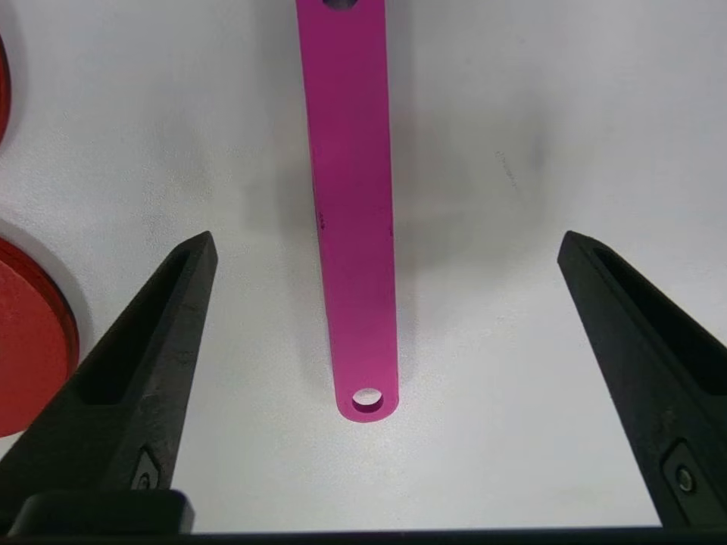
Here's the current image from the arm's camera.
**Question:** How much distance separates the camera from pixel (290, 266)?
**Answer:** approximately 14.3 centimetres

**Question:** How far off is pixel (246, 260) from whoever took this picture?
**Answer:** approximately 14.1 centimetres

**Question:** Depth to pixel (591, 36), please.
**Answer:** approximately 12.4 centimetres

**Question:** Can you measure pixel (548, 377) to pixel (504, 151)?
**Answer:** approximately 8.0 centimetres

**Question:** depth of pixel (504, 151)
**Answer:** approximately 13.4 centimetres

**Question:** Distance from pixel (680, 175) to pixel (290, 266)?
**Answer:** approximately 11.6 centimetres

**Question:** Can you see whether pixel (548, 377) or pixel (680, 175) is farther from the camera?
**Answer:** pixel (548, 377)

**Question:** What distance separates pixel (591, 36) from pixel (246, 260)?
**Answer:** approximately 10.9 centimetres

